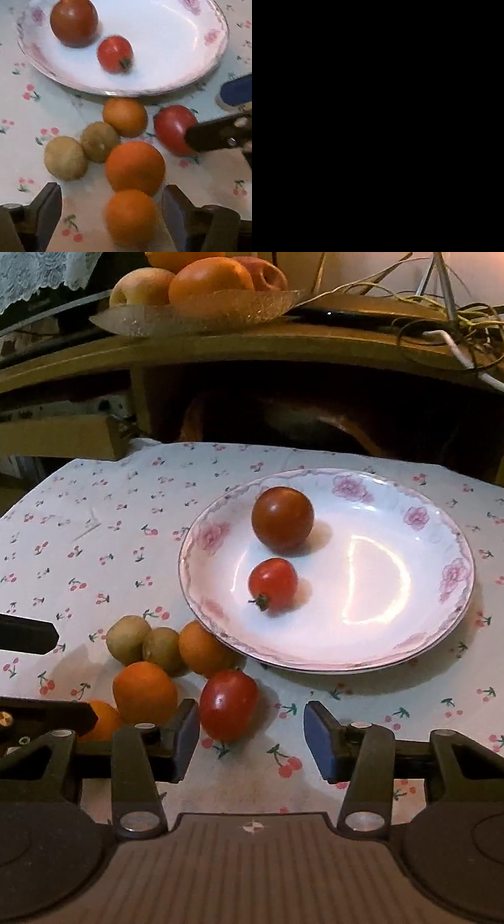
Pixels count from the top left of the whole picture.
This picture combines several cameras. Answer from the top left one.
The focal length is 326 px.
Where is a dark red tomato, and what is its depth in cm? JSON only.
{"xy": [74, 21], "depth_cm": 25.8}
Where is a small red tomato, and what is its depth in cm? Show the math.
Location: (116, 54)
Opposite edges: (96, 54), (133, 54)
Size in the image = 133 - 96 = 37 px
True size ~ 2.8 cm
Distance = focal length * true size / size in the image = 326 * 2.8 / 37 = 24.7 cm
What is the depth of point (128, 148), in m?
0.19
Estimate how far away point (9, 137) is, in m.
0.23
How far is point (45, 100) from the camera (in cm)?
25.2
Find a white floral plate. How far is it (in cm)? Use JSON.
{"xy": [196, 22], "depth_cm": 29.1}
